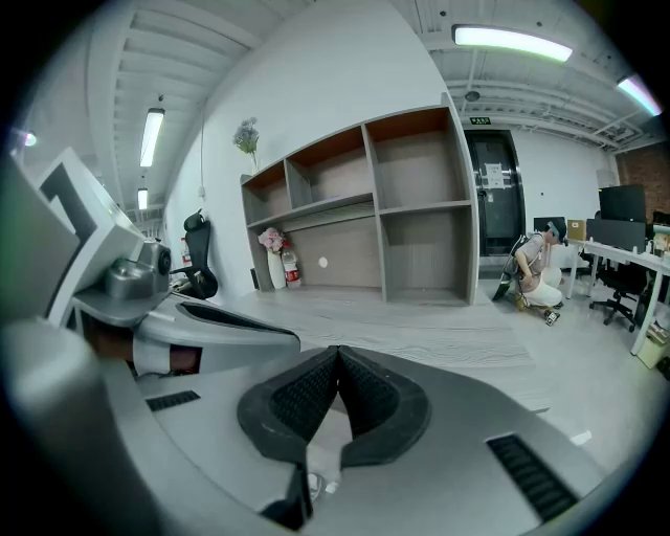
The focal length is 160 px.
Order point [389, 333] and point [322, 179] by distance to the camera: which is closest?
point [389, 333]
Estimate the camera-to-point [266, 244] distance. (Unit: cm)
71.4
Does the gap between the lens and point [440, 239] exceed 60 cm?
no
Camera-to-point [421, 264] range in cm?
51.5
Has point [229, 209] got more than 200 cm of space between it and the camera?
no
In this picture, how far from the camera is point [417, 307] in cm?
41.2
